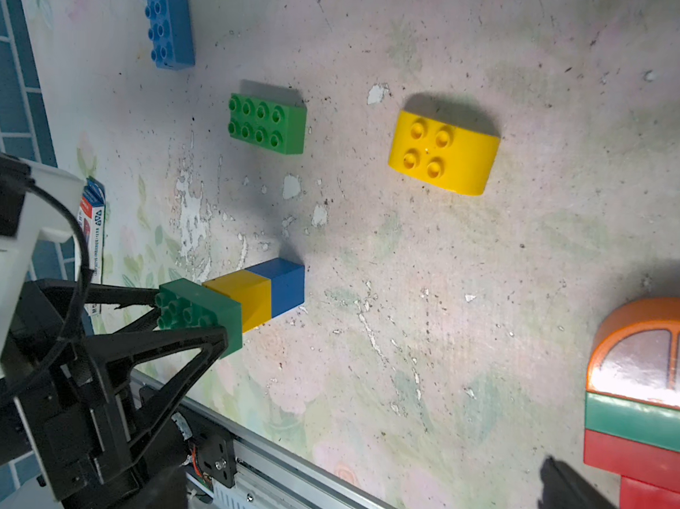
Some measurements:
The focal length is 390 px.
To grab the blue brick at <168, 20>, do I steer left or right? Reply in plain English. The lateral correction needed for the blue brick at <168, 20> is to the left.
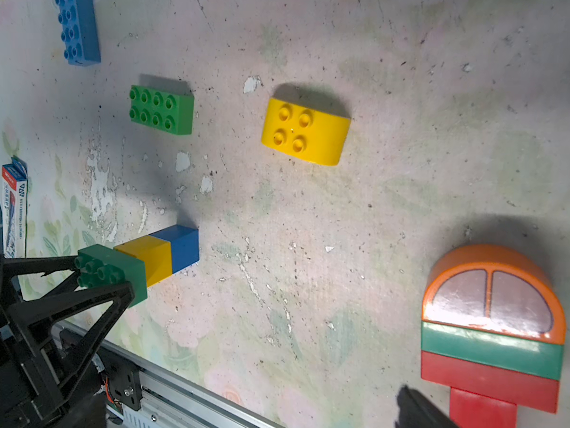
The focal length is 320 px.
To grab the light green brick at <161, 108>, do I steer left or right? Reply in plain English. The lateral correction needed for the light green brick at <161, 108> is to the left.
